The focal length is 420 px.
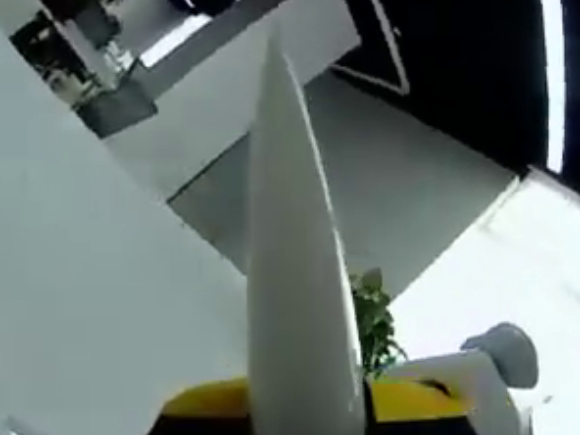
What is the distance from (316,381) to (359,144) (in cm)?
352.5

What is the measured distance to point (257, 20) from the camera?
2.74 metres

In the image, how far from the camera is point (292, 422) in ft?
0.26

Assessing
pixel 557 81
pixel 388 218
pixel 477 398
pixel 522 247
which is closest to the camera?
pixel 477 398

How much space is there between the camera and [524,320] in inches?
84.92

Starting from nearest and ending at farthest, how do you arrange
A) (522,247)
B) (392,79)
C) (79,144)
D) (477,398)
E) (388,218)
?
(477,398), (79,144), (522,247), (388,218), (392,79)

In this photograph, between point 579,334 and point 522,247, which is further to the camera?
point 522,247

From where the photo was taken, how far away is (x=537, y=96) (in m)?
2.28

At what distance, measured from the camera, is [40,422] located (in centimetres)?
24.5

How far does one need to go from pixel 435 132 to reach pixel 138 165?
2387 millimetres

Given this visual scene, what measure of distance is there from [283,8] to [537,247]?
8.078 feet

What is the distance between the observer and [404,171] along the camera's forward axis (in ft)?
10.38

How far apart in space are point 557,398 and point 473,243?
3.934 ft

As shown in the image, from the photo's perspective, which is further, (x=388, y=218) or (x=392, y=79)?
(x=392, y=79)

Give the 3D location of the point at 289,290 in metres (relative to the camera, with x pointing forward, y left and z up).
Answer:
(0.087, 0.000, -0.016)

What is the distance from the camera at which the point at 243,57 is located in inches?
111.46

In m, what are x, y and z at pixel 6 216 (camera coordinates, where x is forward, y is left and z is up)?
(0.404, 0.334, -0.004)

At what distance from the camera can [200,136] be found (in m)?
3.00

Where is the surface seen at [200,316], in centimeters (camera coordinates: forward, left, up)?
(78.7, 17.6, -19.5)

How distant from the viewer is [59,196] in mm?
587

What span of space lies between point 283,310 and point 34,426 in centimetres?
27.9

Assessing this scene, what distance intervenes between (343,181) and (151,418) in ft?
9.98

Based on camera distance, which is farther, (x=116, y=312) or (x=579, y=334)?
(x=579, y=334)
